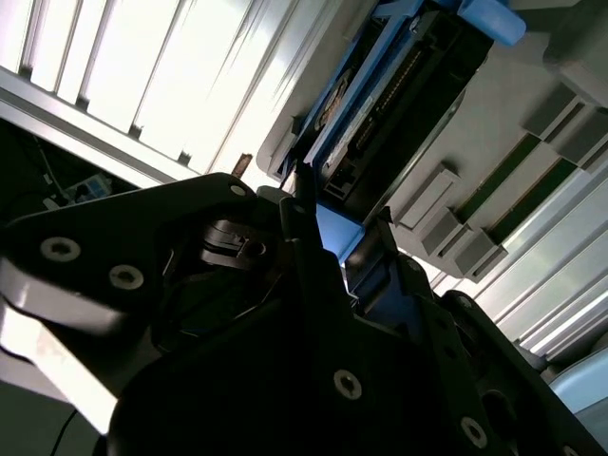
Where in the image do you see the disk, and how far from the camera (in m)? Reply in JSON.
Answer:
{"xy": [399, 85], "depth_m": 0.119}

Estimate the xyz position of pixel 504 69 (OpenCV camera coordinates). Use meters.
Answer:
(0.132, -0.102, 0.242)

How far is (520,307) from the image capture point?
1.142 ft

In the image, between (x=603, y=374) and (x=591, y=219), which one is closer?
(x=591, y=219)

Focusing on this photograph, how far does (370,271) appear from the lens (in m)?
0.127

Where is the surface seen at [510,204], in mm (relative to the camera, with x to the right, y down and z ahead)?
(161, -16, 288)

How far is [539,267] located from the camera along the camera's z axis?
12.83 inches

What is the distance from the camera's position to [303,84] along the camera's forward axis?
0.252 m

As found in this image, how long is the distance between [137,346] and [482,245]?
28.2cm

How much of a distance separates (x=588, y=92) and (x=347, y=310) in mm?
112

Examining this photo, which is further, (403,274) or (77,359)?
(403,274)

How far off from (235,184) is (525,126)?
0.233m

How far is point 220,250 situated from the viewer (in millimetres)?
105

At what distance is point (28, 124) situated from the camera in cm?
27.0

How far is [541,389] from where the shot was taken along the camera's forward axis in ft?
0.305

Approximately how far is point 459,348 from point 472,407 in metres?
0.017

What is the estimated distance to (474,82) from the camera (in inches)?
9.68

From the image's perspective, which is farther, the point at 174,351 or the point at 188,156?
the point at 188,156
